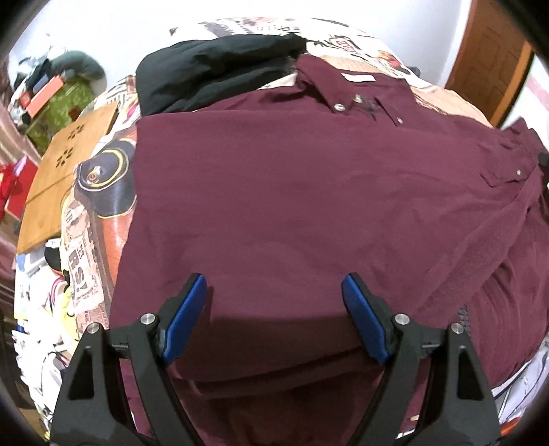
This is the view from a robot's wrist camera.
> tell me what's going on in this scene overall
a big maroon piece of clothing is spread across a surface with a patterned cover, and a folded black cloth sits at its far edge. two black gripper fingers with blue pads come in from the bottom, and there's assorted clutter off to the left.
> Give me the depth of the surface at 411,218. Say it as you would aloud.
fourteen centimetres
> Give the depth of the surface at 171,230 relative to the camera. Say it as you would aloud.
fourteen centimetres
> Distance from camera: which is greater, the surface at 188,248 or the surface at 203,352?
the surface at 188,248
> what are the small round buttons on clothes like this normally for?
fastening the garment closed
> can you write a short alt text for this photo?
a robot gripper's black and blue fingers reach toward a maroon garment spread out over a patterned surface.
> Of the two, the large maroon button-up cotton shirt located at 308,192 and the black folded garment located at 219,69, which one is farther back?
the black folded garment
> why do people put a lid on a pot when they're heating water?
the lid traps heat and steam, so the water boils faster.
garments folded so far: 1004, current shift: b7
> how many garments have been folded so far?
1004 garments
